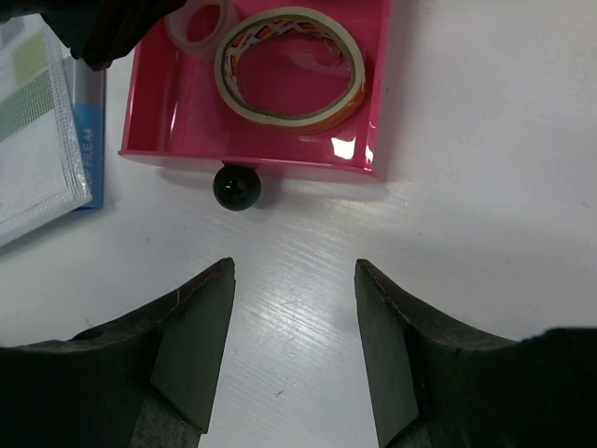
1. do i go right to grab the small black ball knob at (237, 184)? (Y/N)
N
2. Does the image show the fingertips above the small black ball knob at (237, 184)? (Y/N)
N
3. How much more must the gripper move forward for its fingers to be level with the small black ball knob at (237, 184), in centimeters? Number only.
8.1
